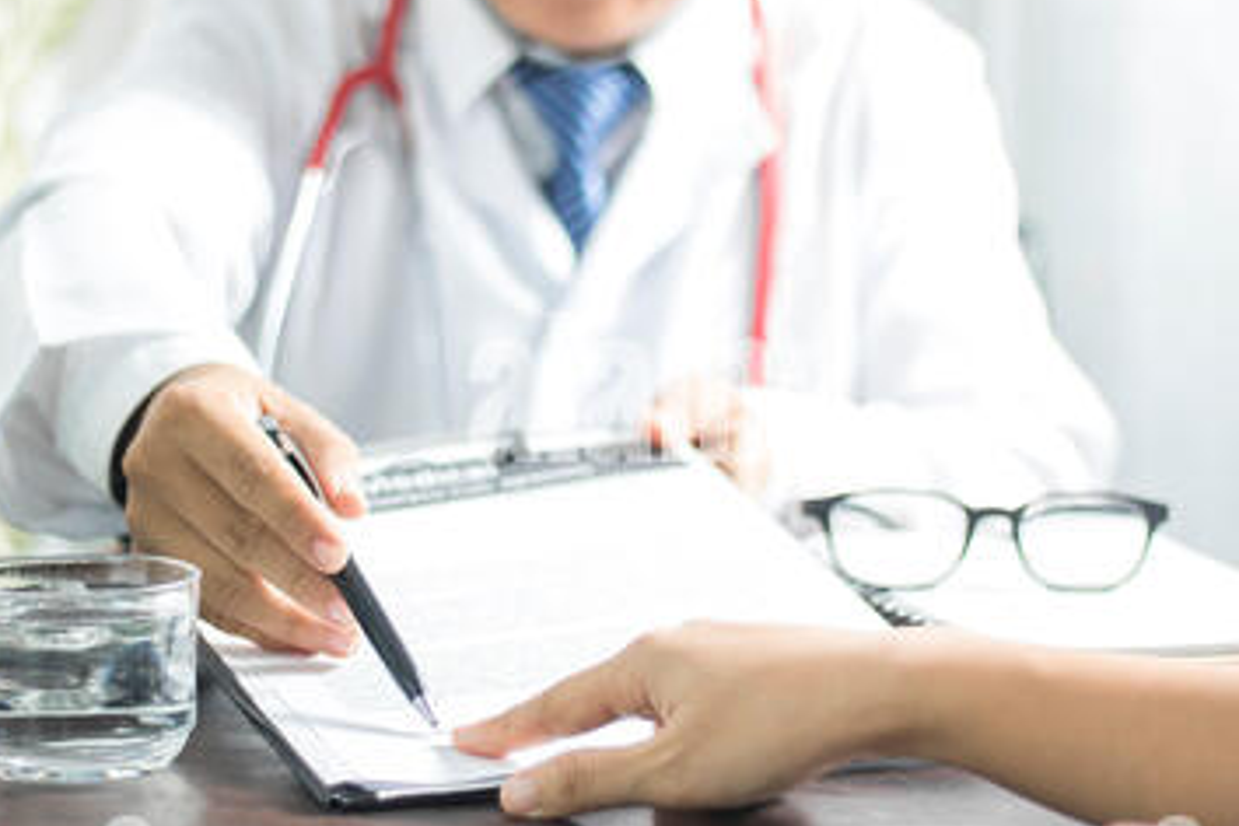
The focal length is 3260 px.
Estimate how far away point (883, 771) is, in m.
1.162
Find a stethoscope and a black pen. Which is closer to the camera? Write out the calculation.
Stethoscope: at (393, 89), depth ≈ 182.5 cm
Black pen: at (358, 589), depth ≈ 121.1 cm
Depths: 121.1 < 182.5
Closer: black pen
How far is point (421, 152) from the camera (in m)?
1.805
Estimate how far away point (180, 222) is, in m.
1.652
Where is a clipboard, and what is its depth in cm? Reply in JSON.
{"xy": [516, 603], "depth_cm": 124.9}
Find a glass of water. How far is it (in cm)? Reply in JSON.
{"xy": [75, 666], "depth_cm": 113.9}
